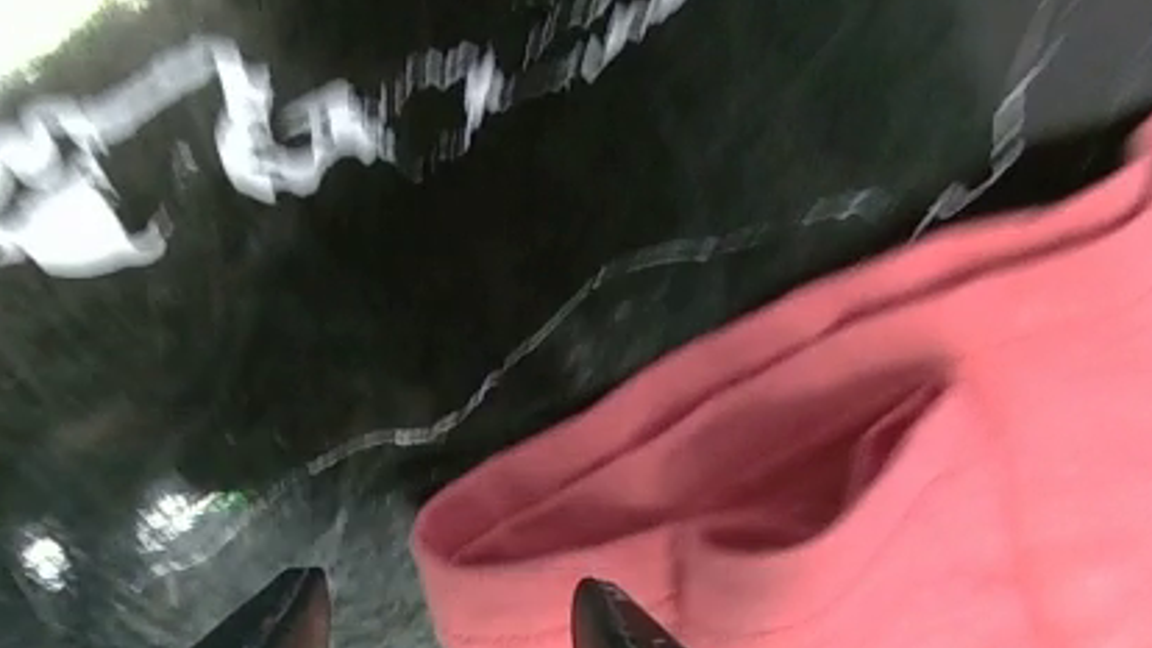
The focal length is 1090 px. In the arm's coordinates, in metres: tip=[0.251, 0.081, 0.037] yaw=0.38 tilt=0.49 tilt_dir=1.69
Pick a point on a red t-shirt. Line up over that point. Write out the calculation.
Red t-shirt: at (994, 504)
Spot straight below the gripper: (430, 528)
Gap right in the picture ≈ 0.097 m
Gap up in the picture ≈ 0.000 m
Picture right, in the arm's axes = (cos(yaw), sin(yaw)) = (cos(0.38), sin(0.38)) = (0.929, 0.371)
Picture up, in the arm's axes = (-sin(yaw), cos(yaw)) = (-0.371, 0.929)
Move = gap right × picture right + gap up × picture up = 0.097 × (0.929, 0.371) + 0.000 × (-0.371, 0.929) = (0.090, 0.036) m
Target = tip + move = (0.251, 0.081) + (0.090, 0.036) = (0.341, 0.117) m
Length of the move = √(0.090² + 0.036²) = 0.097 m
Lined up before the move (within 0.02 m)? 0.097 ≥ 0.02, so no
